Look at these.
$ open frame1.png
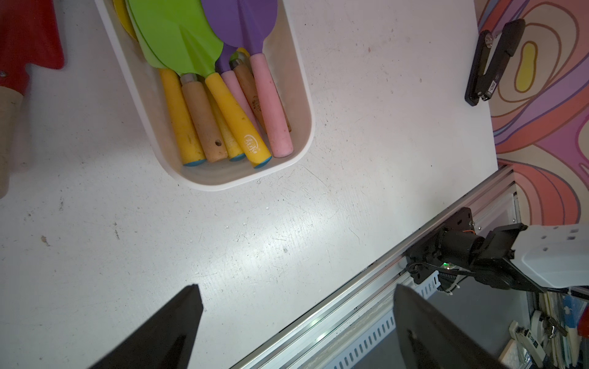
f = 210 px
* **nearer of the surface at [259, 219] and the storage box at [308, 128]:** the storage box at [308, 128]
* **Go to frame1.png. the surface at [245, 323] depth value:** 0.28 m
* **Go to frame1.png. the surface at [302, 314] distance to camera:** 0.32 m
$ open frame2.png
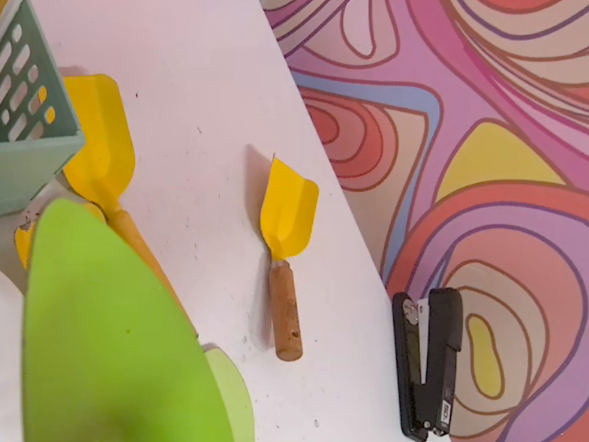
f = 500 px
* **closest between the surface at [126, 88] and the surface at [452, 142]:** the surface at [126, 88]
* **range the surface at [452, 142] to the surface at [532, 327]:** 0.21 m
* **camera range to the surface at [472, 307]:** 0.66 m
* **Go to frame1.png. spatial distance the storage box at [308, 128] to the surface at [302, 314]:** 0.26 m
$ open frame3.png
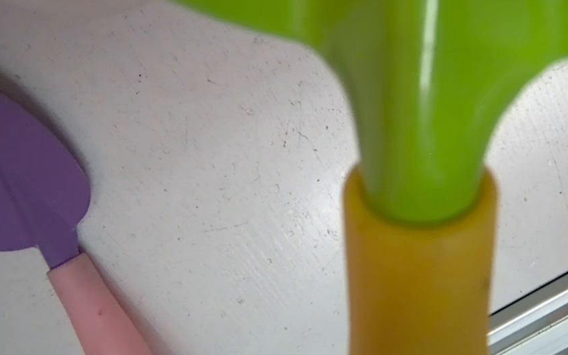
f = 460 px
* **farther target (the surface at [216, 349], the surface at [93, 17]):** the surface at [216, 349]
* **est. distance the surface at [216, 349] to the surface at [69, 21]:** 0.17 m
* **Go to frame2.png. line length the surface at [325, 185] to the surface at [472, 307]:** 0.22 m
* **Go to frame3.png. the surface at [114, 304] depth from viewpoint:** 0.26 m
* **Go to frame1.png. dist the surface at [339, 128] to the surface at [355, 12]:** 0.18 m
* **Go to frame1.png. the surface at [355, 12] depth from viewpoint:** 0.33 m
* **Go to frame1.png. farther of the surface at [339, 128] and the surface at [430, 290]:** the surface at [430, 290]
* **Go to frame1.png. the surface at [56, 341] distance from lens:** 0.21 m
